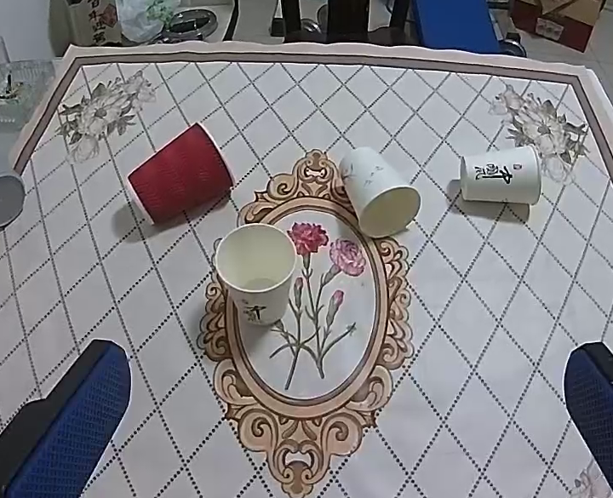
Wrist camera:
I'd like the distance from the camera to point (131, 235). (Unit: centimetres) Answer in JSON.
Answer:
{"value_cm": 59}
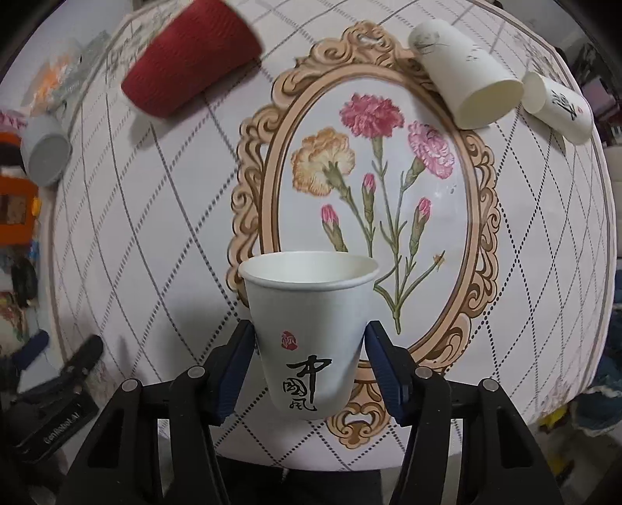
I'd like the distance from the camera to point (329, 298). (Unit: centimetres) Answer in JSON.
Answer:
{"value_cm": 9}
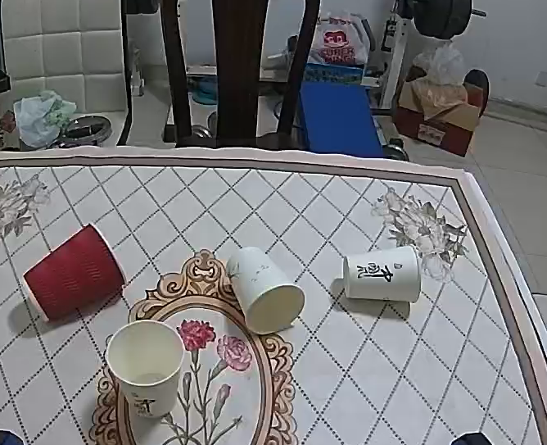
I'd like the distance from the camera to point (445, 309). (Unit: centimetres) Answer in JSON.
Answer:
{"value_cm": 64}
